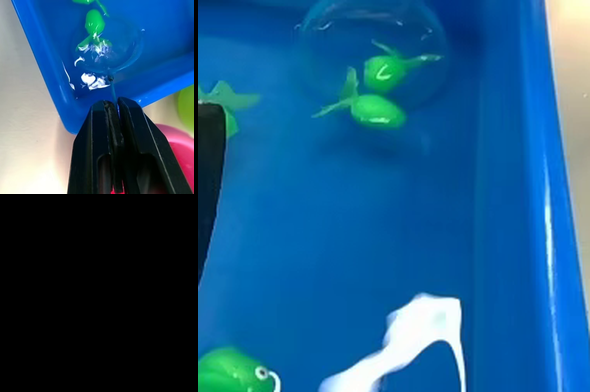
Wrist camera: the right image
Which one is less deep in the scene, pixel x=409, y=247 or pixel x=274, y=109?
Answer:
Pixel x=409, y=247 sits closer.
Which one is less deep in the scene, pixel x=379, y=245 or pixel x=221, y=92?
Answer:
Pixel x=379, y=245 sits closer.
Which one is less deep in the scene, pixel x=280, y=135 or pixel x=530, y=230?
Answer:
Pixel x=530, y=230 sits closer.
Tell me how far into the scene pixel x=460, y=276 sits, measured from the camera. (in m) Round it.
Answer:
The depth is 0.21 m.
